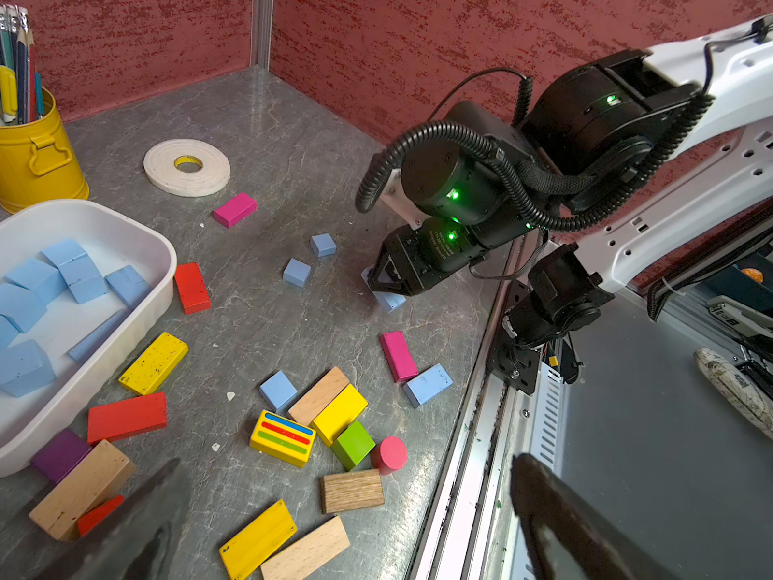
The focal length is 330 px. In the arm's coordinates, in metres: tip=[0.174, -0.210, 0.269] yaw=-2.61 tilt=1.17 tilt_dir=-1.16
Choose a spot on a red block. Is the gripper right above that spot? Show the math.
Red block: at (136, 415)
Going straight down, the gripper lands at: (276, 537)
Gap right in the image ≈ -0.139 m
Gap up in the image ≈ 0.084 m
Image right, in the arm's axes = (cos(yaw), sin(yaw)) = (cos(-2.61), sin(-2.61)) = (-0.862, -0.507)
Image up, in the arm's axes = (-sin(yaw), cos(yaw)) = (0.507, -0.862)
Move = gap right × image right + gap up × image up = -0.139 × (-0.862, -0.507) + 0.084 × (0.507, -0.862) = (0.162, -0.002) m
New position = tip + move = (0.174, -0.210) + (0.162, -0.002) = (0.336, -0.212) m
Distance to move = √(0.162² + (-0.002)²) = 0.162 m
Lined up (within 0.02 m)? 0.162 ≥ 0.02, so no
